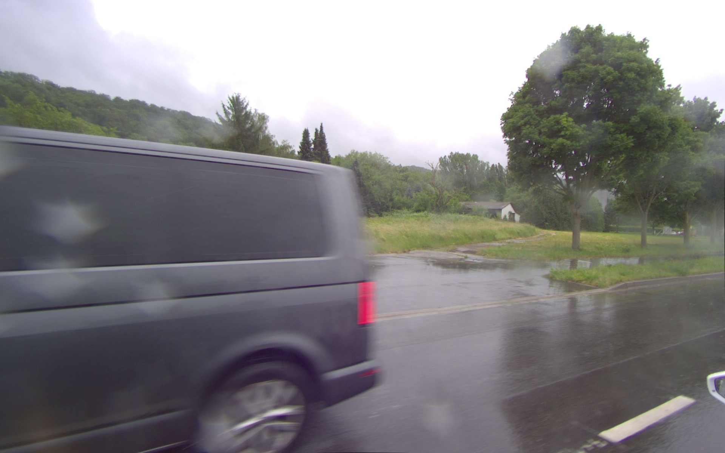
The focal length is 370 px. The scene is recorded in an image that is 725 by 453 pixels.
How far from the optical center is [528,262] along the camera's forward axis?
16.2 metres

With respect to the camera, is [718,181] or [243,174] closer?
[718,181]

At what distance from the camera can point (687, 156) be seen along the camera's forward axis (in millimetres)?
22874

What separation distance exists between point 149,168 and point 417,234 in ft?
191

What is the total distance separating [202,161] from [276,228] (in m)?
60.9

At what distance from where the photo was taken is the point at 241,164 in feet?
183

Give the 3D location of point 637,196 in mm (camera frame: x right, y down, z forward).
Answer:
(23202, -2660, 31731)

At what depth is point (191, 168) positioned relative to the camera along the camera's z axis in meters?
59.1

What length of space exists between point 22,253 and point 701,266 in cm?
1930

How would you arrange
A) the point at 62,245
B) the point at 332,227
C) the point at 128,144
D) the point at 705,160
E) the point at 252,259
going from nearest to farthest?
the point at 62,245
the point at 252,259
the point at 332,227
the point at 705,160
the point at 128,144

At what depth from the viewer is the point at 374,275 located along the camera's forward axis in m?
2.57

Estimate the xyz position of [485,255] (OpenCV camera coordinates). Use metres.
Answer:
(5.15, 1.10, 15.96)

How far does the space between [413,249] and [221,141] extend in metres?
57.3

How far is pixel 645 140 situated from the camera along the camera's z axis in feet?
57.1

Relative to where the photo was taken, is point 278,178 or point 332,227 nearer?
point 332,227

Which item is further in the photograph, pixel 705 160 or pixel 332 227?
pixel 705 160

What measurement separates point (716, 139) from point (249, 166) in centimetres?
5113

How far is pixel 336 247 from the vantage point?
270cm

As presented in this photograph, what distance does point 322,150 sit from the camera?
67.5 m

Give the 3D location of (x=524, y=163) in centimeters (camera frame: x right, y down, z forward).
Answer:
(847, -336, 1972)

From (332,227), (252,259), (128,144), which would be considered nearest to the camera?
(252,259)

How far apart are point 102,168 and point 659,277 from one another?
5131cm

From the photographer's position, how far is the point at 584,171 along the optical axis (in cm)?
1940
